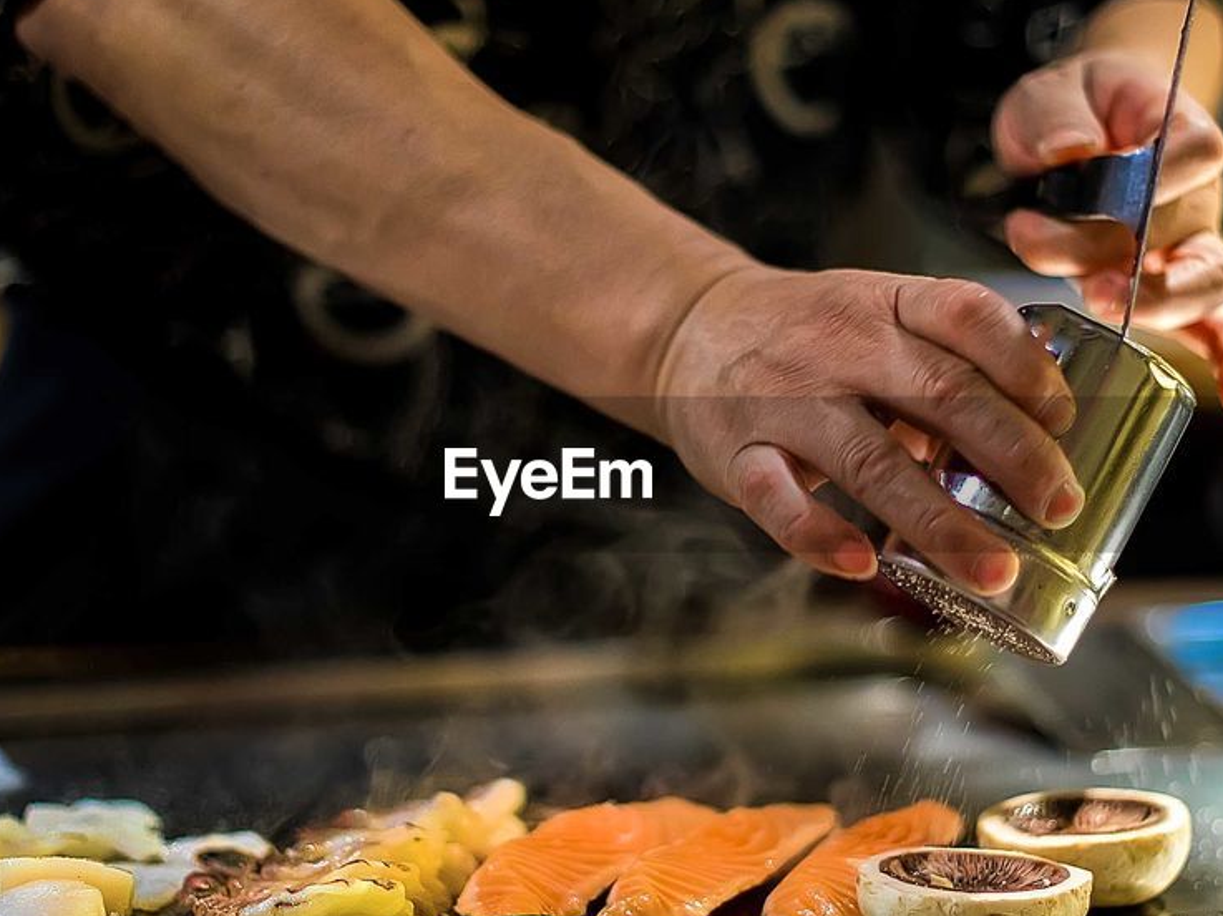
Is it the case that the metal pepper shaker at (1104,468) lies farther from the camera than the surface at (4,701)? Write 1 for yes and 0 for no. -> 0
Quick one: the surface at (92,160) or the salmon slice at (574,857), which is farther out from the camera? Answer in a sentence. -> Depth comparison of the salmon slice at (574,857) and the surface at (92,160): the farther is the surface at (92,160).
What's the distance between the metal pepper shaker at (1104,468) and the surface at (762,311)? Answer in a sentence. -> The segment joining the metal pepper shaker at (1104,468) and the surface at (762,311) has a length of 10 cm.
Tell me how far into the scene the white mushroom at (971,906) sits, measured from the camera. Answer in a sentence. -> From the lens, the white mushroom at (971,906) is about 74 cm away.
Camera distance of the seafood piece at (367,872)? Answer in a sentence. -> The range from the camera to the seafood piece at (367,872) is 77 cm.
